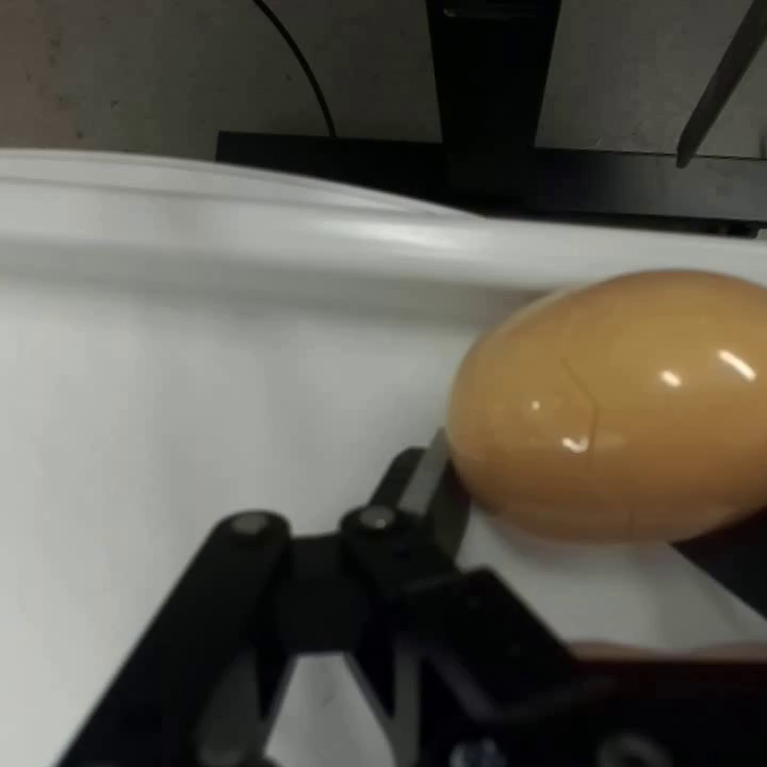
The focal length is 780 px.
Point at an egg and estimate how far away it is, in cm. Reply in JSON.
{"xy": [648, 410], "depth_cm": 11.9}
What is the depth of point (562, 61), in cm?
97.0
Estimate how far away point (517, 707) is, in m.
0.080
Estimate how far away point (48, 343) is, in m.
0.191
